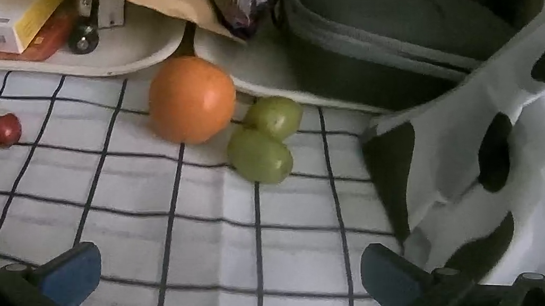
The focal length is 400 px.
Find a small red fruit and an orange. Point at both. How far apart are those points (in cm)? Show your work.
Small red fruit: at (4, 129), depth ≈ 21.6 cm
Orange: at (192, 100), depth ≈ 21.6 cm
Gap in the image plane ≈ 11.9 cm
Depth gap = 21.6 - 21.6 = 0.0 cm
Straight-line distance = √(gap in the image plane² + depth gap²) = √(11.9² + 0.0²) = 11.9 cm
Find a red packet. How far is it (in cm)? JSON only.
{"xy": [41, 43], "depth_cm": 28.7}
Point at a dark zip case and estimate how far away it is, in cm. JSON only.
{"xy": [386, 25], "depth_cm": 22.7}
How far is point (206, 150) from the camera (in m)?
0.24
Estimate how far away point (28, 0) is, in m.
0.28
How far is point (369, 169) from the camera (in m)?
0.25
